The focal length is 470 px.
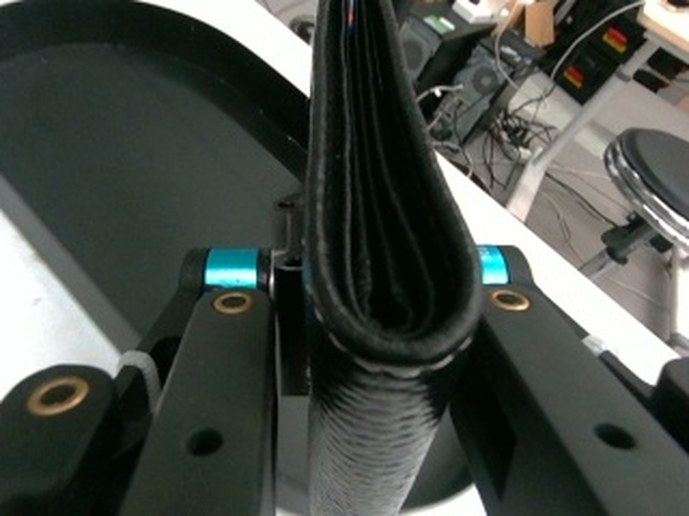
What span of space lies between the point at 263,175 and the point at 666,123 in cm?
157.7

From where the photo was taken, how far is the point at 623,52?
2067 mm

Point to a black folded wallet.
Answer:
[384,203]

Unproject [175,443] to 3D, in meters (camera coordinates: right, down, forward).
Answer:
(-0.018, 0.020, 0.049)

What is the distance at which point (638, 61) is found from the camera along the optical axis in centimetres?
131.9

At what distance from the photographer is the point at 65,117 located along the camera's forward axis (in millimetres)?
215

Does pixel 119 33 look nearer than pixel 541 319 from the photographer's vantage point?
No

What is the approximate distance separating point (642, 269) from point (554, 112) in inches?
31.37

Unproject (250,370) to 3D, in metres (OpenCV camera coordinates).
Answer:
(-0.012, 0.015, 0.060)

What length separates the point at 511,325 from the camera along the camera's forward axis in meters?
0.071

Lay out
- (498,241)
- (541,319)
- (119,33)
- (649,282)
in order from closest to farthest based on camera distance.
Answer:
(541,319)
(119,33)
(498,241)
(649,282)

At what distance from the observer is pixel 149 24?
261mm

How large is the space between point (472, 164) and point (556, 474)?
5.323 feet

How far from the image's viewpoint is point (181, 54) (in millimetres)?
273

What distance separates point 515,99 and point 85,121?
1921 mm

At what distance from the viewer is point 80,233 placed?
18.1 cm

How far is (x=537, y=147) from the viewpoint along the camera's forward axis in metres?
1.787

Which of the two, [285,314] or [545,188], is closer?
[285,314]
